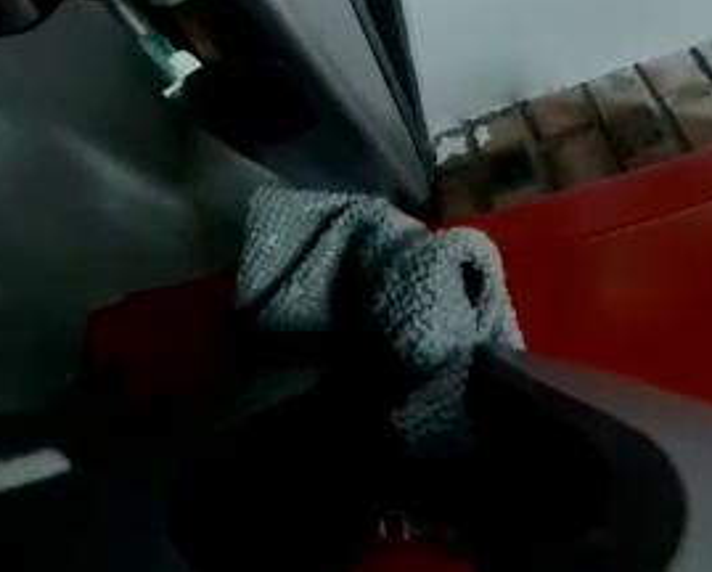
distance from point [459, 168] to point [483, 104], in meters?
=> 0.071
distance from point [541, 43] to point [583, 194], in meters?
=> 0.261
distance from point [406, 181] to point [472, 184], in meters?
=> 0.286
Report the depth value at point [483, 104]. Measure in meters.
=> 0.353
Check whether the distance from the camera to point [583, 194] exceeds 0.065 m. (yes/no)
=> Yes
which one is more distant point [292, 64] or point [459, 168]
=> point [459, 168]
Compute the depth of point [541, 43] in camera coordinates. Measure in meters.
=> 0.276
